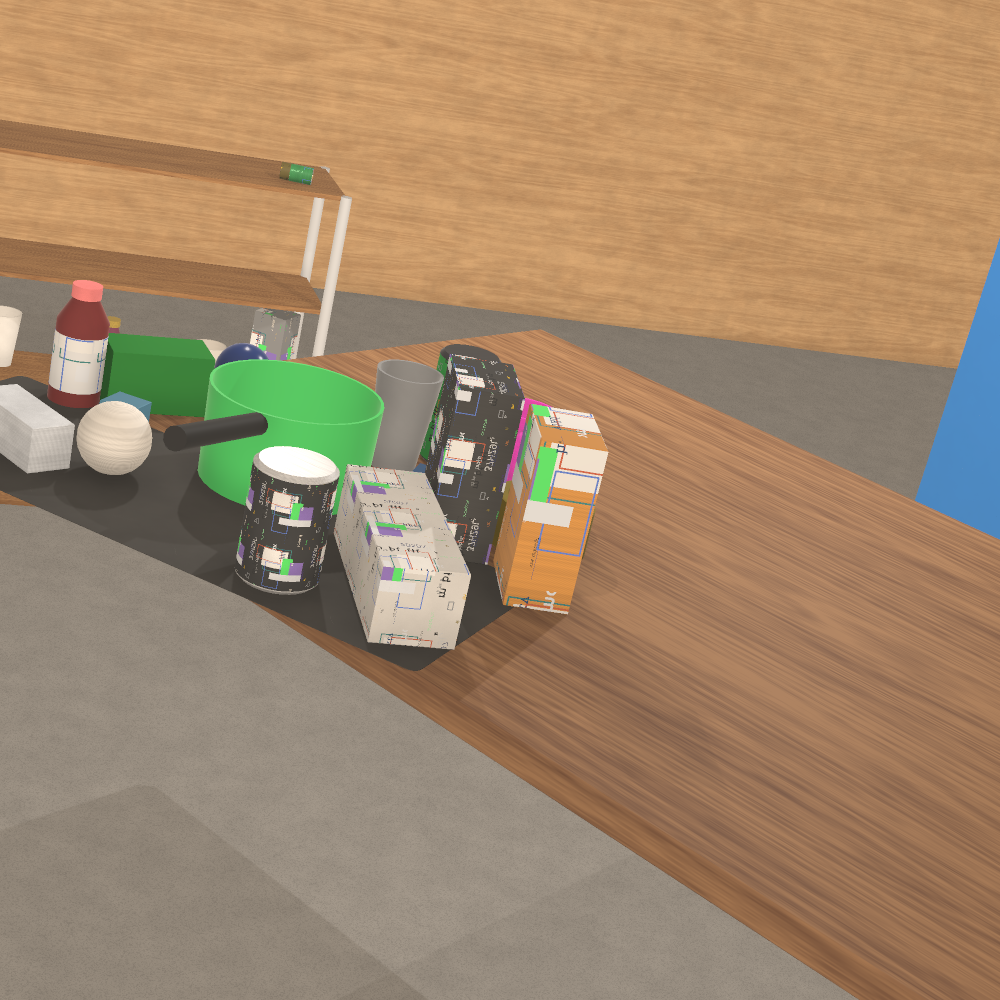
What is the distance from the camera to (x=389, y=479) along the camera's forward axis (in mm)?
1625

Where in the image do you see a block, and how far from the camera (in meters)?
(33, 432), 1.629 meters

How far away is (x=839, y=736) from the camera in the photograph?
1.50m

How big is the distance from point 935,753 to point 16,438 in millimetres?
871

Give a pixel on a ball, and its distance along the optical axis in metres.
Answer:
(114, 438), 1.640 metres

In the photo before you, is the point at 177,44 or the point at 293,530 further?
the point at 177,44

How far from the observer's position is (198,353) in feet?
6.08

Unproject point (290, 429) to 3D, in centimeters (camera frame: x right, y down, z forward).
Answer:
(-19.3, -6.5, 164.6)

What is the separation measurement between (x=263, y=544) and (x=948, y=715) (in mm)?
623

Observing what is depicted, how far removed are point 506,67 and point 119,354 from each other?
3547 millimetres

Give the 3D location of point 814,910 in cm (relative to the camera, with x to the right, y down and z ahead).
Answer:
(22.0, 28.7, 124.5)

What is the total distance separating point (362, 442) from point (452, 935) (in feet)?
3.37

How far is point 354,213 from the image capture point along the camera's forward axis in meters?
5.21

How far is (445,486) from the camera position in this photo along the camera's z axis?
1.64 meters

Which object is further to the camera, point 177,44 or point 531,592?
point 177,44

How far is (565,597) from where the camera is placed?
1601 mm

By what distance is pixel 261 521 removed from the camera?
4.918ft

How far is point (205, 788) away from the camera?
2.69 m
